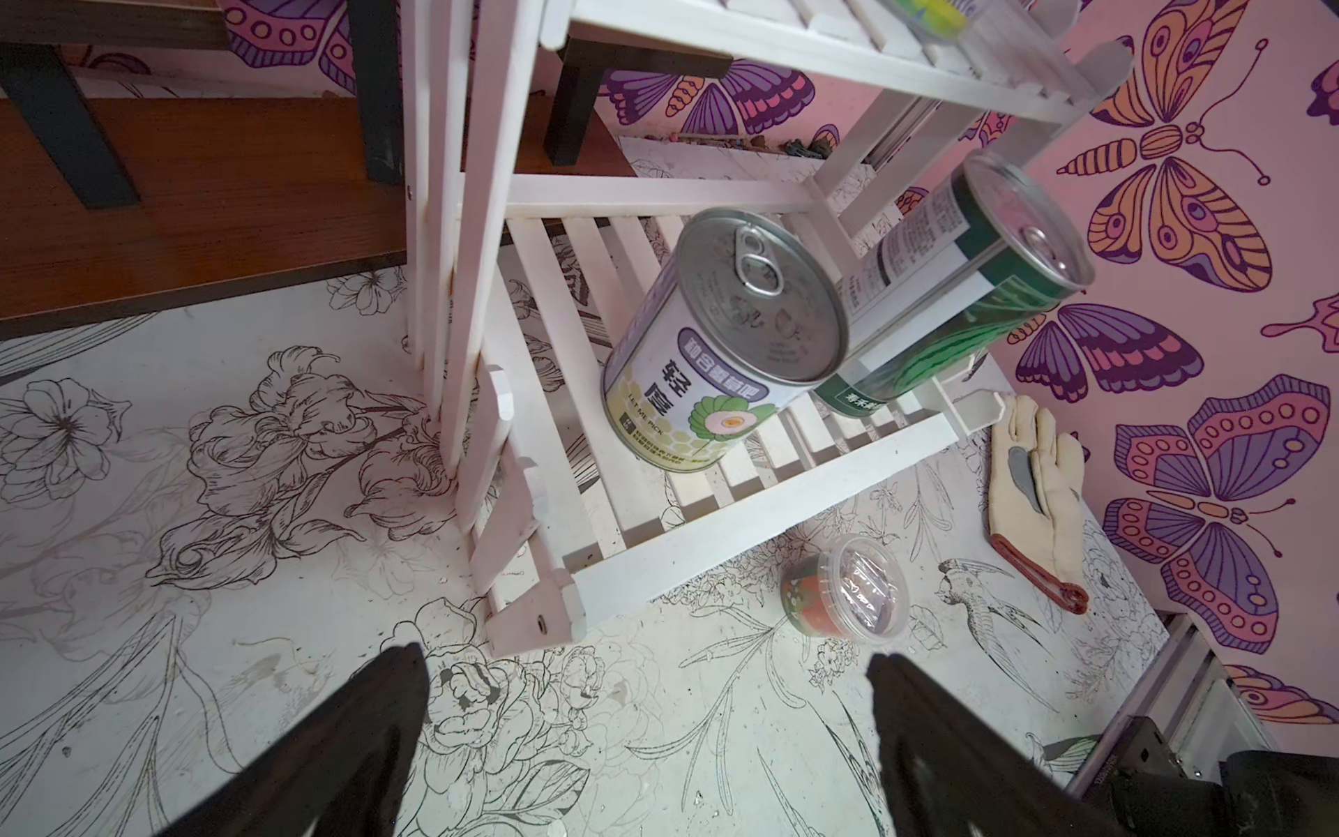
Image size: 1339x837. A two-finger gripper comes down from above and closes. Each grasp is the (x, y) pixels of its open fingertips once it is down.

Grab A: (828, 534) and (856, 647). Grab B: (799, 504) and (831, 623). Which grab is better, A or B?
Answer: A

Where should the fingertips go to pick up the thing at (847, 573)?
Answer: [[824, 527], [861, 655]]

